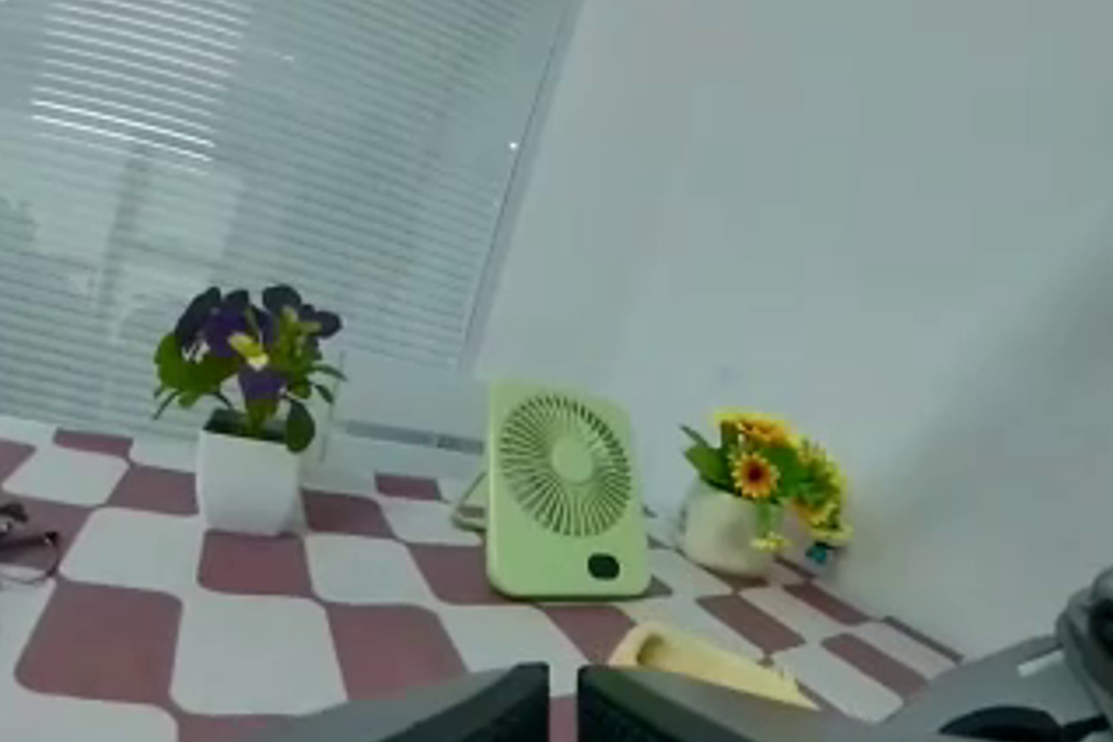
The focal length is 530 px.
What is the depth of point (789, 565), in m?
0.564
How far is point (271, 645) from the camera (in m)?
0.214
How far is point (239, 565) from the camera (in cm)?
26.8
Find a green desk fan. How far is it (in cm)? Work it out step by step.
Pixel: (568, 488)
Endpoints: (554, 390), (554, 596)
Size in pixels = 596 - 390 = 206 px
Physical size: about 15.4 cm
Depth = focal length * physical size / size in pixels = 530 * 15.4 / 206 = 39.6 cm
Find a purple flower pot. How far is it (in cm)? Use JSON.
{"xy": [250, 411], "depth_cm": 28.1}
